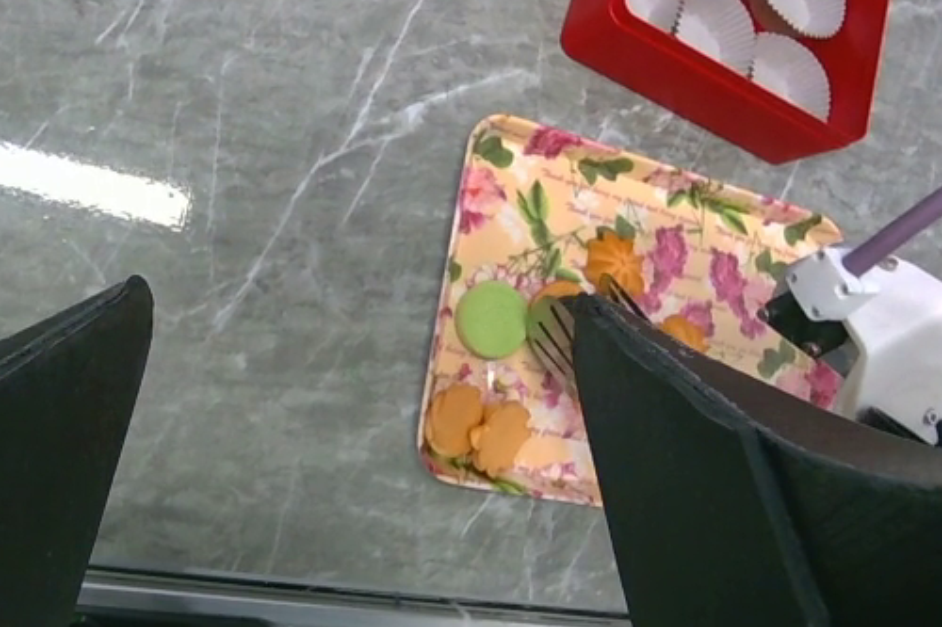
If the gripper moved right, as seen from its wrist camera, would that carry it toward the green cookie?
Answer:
yes
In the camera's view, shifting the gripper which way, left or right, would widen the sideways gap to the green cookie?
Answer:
left
